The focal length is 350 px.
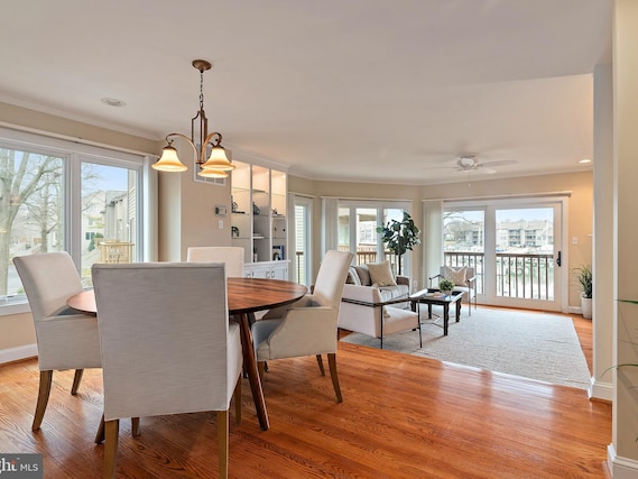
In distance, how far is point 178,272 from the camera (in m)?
1.45

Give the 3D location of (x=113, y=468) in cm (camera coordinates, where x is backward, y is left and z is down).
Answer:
(-152, 88, 98)

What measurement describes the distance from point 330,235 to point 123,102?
4432 mm

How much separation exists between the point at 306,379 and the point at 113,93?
287cm

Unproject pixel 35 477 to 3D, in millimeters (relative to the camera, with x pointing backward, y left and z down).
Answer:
(-1687, 1337, 1122)

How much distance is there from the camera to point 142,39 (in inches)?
84.9

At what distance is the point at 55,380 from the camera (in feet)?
9.19

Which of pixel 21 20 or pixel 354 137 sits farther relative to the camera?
pixel 354 137

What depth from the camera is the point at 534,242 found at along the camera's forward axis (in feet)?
20.7

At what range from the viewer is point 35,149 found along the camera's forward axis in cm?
336

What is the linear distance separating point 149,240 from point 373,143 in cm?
299

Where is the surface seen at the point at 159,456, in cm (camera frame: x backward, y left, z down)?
(-182, 82, 111)

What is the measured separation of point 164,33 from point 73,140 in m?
2.12

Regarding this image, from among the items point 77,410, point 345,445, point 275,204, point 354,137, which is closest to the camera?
point 345,445

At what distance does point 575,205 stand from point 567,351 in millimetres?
3173

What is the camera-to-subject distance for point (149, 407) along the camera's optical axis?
1.57 metres

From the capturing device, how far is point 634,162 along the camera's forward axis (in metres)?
1.57

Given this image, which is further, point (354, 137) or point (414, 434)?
point (354, 137)

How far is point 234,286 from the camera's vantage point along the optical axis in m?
2.67

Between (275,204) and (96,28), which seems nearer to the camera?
(96,28)

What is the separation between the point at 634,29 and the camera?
1.56 meters

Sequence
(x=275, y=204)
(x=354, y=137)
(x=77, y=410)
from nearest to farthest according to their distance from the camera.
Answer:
1. (x=77, y=410)
2. (x=354, y=137)
3. (x=275, y=204)

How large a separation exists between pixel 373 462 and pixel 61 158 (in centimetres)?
386
